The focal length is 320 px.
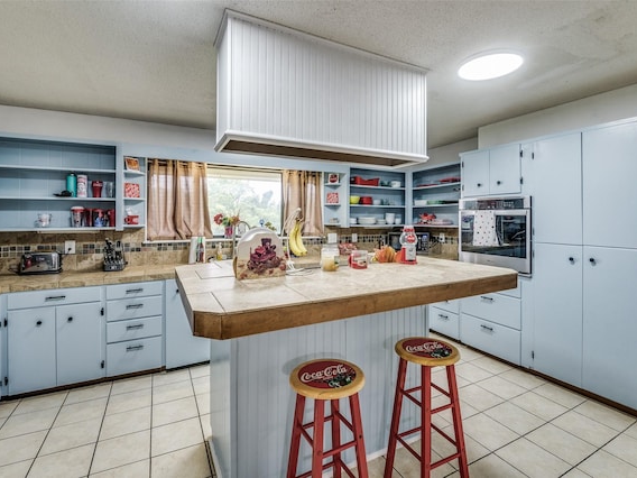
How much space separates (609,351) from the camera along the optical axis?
2454mm

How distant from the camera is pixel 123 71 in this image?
2402 millimetres

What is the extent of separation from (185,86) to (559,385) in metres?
4.10

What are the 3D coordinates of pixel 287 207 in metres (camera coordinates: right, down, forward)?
(-0.39, -0.41, 4.18)

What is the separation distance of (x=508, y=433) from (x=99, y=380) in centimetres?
338

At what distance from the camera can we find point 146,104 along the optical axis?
307 cm

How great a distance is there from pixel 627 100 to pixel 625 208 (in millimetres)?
957

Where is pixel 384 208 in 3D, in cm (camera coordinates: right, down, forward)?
(104, -49, 506)

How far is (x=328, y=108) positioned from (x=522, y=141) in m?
2.17

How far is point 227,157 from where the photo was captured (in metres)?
3.70

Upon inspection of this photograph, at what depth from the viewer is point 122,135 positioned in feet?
11.5

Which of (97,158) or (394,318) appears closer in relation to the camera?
(394,318)

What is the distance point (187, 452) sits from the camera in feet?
6.89

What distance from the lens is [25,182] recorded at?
10.4 ft

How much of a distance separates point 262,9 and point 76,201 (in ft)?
9.37

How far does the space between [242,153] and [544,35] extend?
1965mm

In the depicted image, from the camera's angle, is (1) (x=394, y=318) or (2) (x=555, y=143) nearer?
(1) (x=394, y=318)

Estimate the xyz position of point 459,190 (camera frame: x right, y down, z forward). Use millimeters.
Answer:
(1975, -683, 4462)

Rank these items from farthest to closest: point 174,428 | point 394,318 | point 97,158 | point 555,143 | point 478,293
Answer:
1. point 97,158
2. point 555,143
3. point 174,428
4. point 394,318
5. point 478,293

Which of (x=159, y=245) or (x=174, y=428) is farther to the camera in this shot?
(x=159, y=245)

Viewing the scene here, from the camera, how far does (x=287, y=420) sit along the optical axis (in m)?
1.72

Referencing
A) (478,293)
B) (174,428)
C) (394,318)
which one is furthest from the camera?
(174,428)

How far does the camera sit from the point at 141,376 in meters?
3.13
